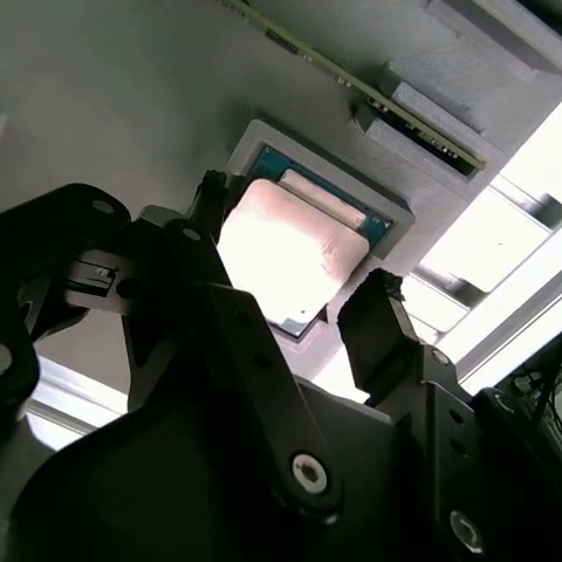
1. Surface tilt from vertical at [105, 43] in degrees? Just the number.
90
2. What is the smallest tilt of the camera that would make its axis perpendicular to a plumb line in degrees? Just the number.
58
